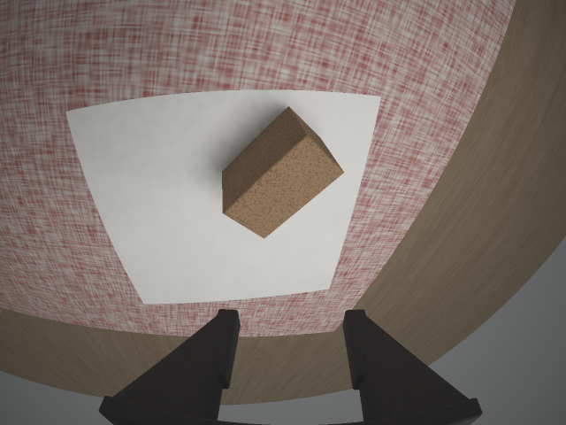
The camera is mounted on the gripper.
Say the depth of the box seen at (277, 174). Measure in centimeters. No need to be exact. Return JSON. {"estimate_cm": 20}
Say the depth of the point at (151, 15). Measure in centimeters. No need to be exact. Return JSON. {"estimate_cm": 16}
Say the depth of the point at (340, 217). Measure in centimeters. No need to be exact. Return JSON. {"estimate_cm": 33}
